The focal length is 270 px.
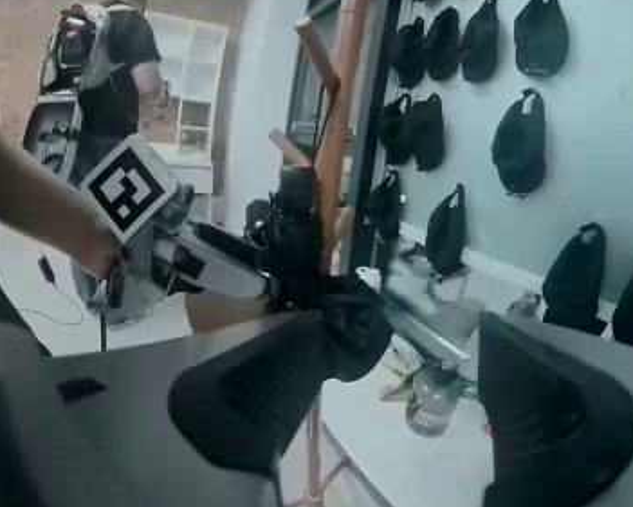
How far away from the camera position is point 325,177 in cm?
31.8

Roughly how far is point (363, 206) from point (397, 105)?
1.391 ft

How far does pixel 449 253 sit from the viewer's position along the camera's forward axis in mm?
745

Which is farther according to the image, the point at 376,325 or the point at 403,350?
the point at 403,350

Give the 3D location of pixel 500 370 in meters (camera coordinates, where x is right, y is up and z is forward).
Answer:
(0.055, -0.041, 0.075)

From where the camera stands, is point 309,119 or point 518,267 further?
point 309,119

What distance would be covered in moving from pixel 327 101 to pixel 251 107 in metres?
1.62

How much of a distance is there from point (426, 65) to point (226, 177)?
6.884 feet

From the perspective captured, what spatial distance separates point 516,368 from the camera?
0.217ft

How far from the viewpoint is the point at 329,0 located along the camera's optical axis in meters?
1.17

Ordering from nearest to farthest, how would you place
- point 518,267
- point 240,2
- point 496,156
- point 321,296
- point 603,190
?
1. point 321,296
2. point 603,190
3. point 496,156
4. point 518,267
5. point 240,2

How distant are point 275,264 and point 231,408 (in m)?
0.24

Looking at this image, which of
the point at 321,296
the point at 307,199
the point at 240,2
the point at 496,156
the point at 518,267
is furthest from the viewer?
the point at 240,2

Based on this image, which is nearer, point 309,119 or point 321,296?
point 321,296

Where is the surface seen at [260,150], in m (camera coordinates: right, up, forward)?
(-0.398, 0.665, 1.790)

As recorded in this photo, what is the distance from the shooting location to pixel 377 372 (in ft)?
2.87

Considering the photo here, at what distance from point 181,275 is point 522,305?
93.0cm

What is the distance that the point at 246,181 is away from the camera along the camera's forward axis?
183.6 centimetres

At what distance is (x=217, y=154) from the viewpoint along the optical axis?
98.39 inches

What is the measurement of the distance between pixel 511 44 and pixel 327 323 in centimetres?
82.3

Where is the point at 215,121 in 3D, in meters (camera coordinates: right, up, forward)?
(-0.975, 1.130, 2.343)

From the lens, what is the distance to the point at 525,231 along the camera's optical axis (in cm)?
57.0

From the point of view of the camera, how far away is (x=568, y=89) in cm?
37.4
